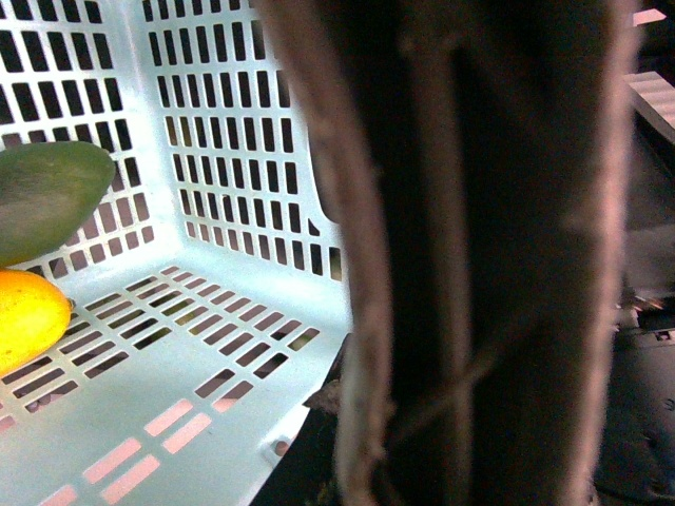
What distance separates the surface at (275, 238) from the camera? Answer in inches. Number only. Answer: 11.7
Does the surface at (313, 426) sit beyond the 1 in mark from the camera? Write 1 for yes and 0 for no. Answer: 1
Is it the surface at (203, 16) or the surface at (209, 190) that's farther from the camera? Answer: surface at (209, 190)
distance from camera to the surface at (281, 151)? Answer in inches. Number only. Answer: 10.3
The surface at (203, 16) and the surface at (313, 426): distance? Answer in inches. Number only. Answer: 10.1
Depth of the surface at (289, 332) from the viewer? Answer in inches. Number only. Answer: 10.4
How far apart, point to point, are the surface at (275, 238) and the surface at (302, 353)? Answer in inches. Number only. Answer: 3.5
